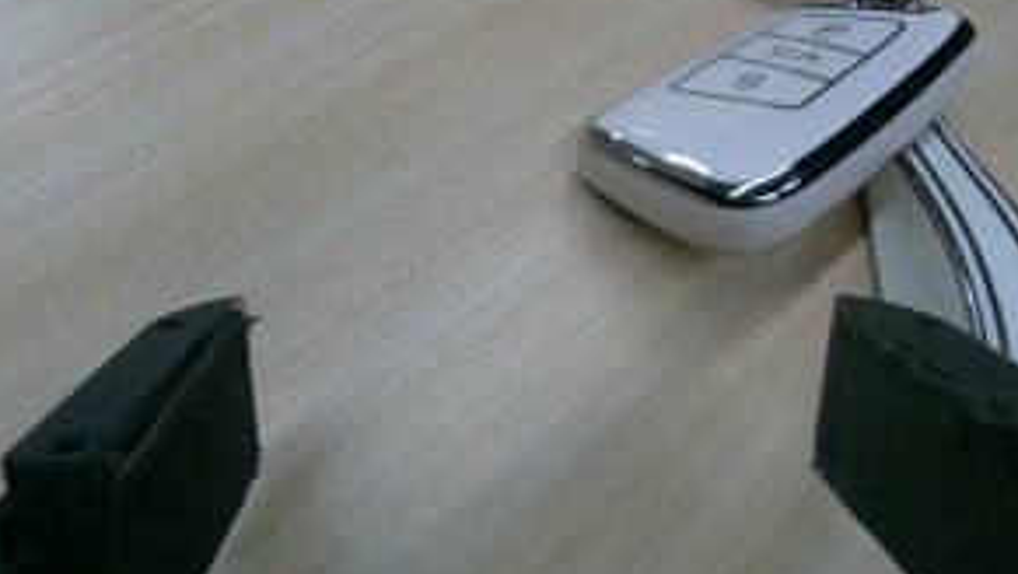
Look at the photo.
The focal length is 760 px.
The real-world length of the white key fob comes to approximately 3 inches.
